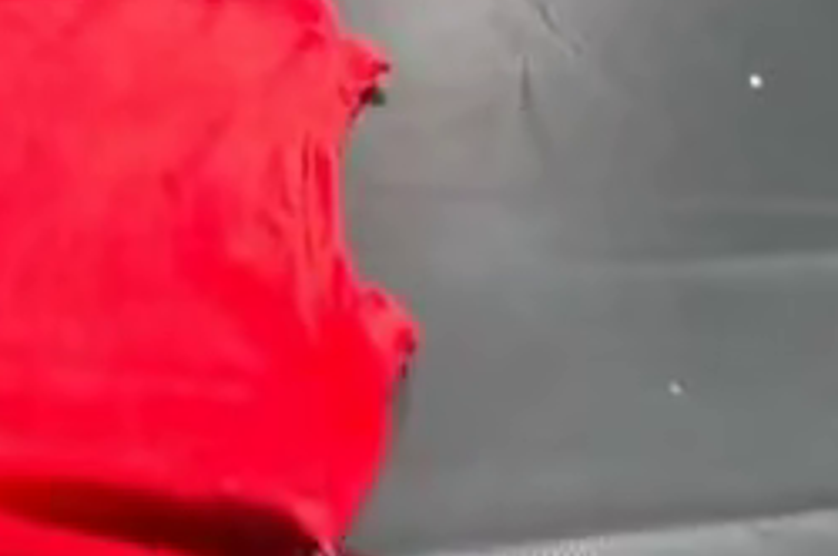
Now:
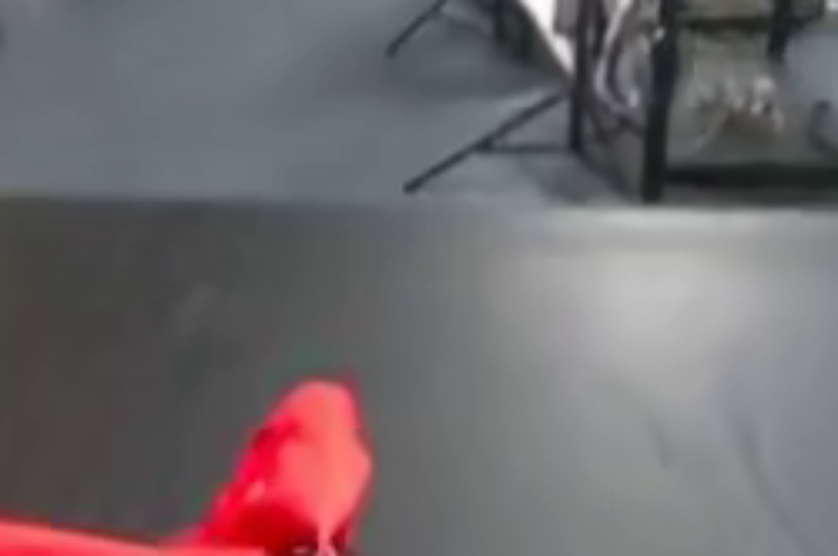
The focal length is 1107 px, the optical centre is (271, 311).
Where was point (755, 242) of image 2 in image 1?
out of view
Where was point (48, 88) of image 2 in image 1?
out of view
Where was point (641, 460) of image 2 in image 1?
[473, 16]
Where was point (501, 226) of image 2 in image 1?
out of view
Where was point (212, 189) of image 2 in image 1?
out of view
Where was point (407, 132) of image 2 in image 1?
out of view
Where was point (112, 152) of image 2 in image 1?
out of view
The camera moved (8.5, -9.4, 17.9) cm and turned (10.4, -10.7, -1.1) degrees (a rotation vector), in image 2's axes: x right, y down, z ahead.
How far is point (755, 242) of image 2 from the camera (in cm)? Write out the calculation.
Same point in image 1: out of view, so can't triangulate
Depth ≈ 48.0 cm
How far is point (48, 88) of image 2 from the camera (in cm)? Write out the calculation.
Same point in image 1: out of view, so can't triangulate
Depth ≈ 329.9 cm
